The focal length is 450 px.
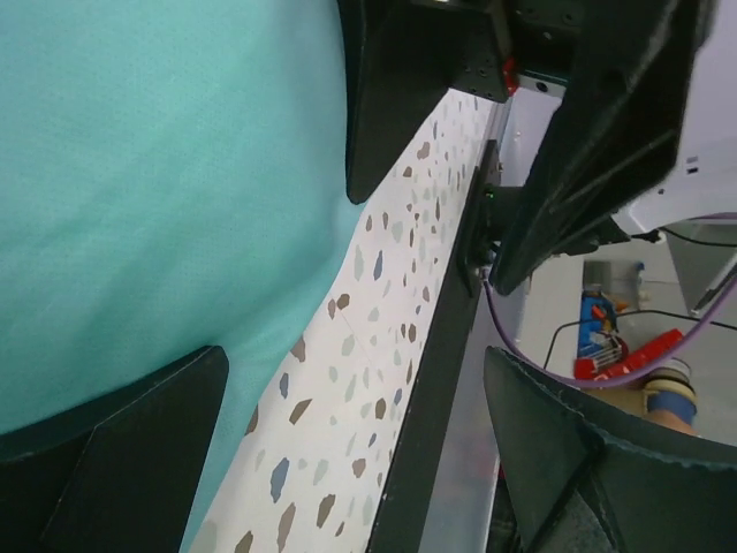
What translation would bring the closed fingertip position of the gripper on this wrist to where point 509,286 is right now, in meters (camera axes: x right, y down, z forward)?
(0.059, -0.022, 0.021)

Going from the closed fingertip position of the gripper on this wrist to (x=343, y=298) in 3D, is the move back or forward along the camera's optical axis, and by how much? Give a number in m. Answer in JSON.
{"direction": "forward", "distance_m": 0.094}

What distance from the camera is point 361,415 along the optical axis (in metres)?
0.27

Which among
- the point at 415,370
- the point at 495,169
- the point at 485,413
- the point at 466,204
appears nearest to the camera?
the point at 415,370

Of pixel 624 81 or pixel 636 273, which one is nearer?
pixel 624 81

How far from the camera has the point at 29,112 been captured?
0.296 ft

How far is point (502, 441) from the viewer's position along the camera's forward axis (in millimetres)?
125

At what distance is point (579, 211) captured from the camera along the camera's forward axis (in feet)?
0.56

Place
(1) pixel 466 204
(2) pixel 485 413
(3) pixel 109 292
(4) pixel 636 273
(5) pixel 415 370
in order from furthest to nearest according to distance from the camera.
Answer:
(4) pixel 636 273 > (2) pixel 485 413 > (1) pixel 466 204 > (5) pixel 415 370 > (3) pixel 109 292

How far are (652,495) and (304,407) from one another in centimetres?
17.3

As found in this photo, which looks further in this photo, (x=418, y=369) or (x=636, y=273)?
(x=636, y=273)

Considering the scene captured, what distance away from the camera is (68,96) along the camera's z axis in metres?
0.10

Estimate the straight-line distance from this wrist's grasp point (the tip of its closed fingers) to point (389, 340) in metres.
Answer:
0.16

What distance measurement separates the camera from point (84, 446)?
0.08m

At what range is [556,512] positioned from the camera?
0.09 metres

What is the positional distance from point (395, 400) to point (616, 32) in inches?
10.42

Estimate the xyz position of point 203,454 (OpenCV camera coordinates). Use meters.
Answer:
(-0.050, 0.050, 0.129)

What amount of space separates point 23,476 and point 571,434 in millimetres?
88

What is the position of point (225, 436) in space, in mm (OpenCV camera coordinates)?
(-51, 53, 152)

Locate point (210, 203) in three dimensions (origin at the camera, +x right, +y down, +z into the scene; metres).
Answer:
(-0.048, -0.022, 0.129)

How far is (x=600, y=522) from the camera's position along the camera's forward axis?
0.239 feet

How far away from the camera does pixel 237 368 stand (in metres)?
0.15

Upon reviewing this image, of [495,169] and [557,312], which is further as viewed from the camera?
[557,312]

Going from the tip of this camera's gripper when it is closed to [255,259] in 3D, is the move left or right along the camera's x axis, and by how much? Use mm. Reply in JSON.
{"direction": "left", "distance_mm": 31}

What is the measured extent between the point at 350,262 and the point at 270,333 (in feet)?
0.29

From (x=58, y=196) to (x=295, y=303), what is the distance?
3.51 inches

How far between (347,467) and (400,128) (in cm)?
19.0
